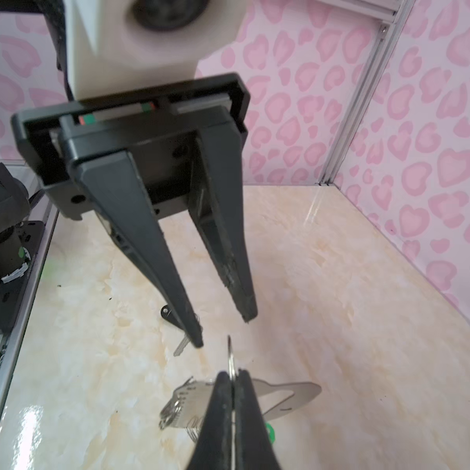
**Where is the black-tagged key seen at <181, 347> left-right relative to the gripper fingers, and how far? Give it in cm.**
6.3 cm left

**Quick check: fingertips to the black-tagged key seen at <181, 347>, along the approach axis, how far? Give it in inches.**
7.5 in

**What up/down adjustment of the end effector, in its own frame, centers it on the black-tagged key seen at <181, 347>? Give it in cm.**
19.5 cm down

